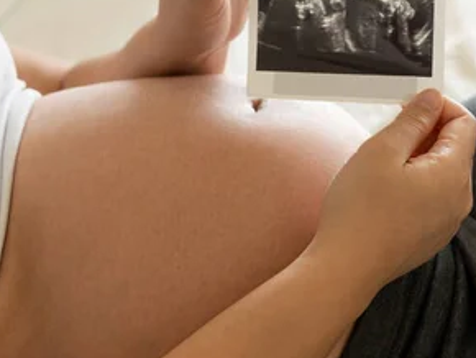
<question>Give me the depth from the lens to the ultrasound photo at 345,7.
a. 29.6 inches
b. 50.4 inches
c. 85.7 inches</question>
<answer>a</answer>
